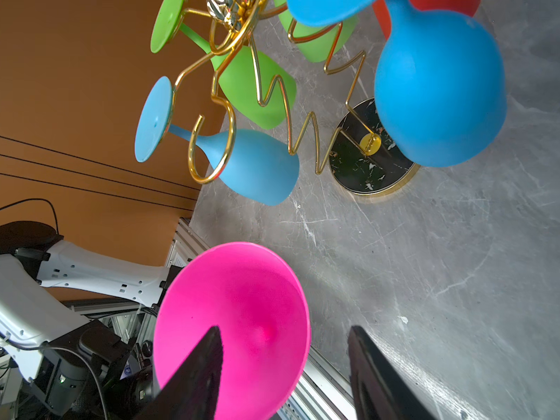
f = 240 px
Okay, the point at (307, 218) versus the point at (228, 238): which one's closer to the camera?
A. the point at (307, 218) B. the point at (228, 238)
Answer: A.
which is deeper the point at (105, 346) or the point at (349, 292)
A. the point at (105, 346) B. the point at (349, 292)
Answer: B.
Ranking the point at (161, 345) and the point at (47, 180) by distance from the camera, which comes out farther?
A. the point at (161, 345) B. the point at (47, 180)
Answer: B.
